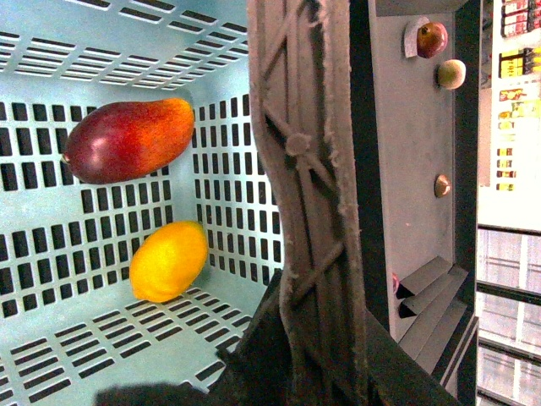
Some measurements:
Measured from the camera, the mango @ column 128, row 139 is 0.270 metres away.
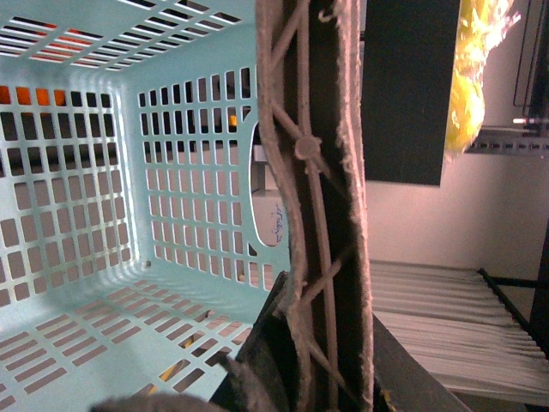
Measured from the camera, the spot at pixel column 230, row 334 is 0.286 metres away.
